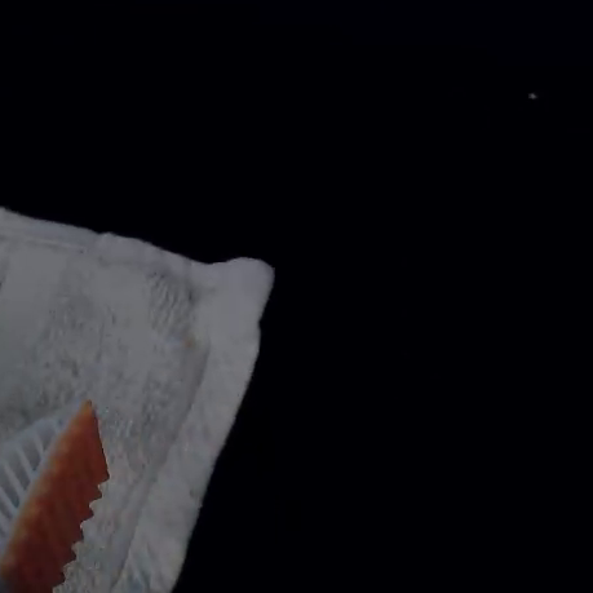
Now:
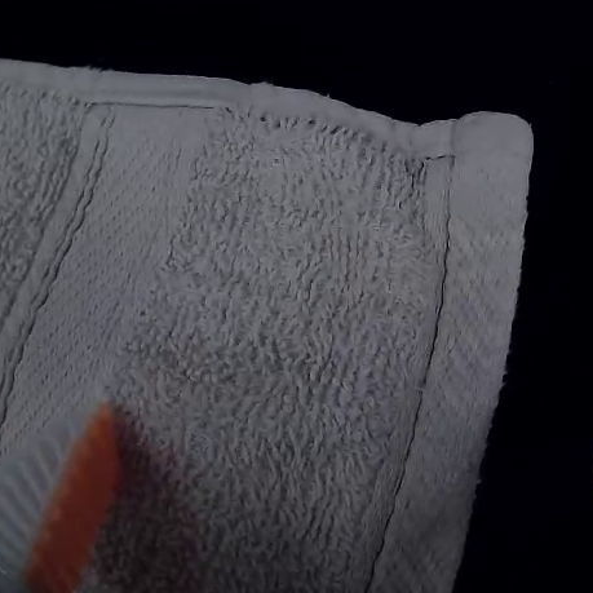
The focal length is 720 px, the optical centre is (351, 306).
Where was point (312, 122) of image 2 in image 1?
[134, 262]
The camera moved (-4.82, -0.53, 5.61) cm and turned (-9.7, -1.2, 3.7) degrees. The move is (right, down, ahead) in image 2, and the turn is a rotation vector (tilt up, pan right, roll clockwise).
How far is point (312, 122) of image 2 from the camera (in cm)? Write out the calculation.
Same point in image 1: (134, 262)
Lens distortion: too large to triangulate
Depth ≈ 13.0 cm
